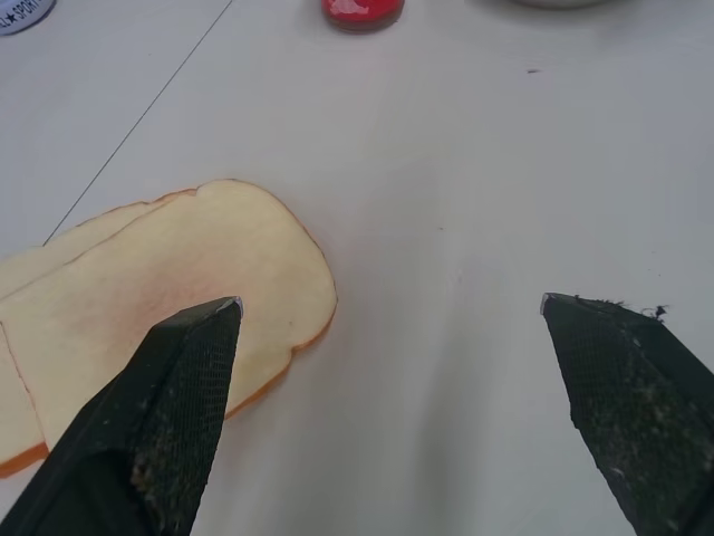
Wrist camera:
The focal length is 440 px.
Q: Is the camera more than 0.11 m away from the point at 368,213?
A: yes
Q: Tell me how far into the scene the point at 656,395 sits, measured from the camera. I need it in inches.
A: 2.5 in
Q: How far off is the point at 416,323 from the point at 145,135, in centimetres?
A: 21.0 cm
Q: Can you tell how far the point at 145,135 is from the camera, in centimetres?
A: 27.8 cm
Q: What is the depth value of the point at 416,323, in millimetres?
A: 202 mm
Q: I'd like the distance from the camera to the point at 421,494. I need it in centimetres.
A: 17.2 cm
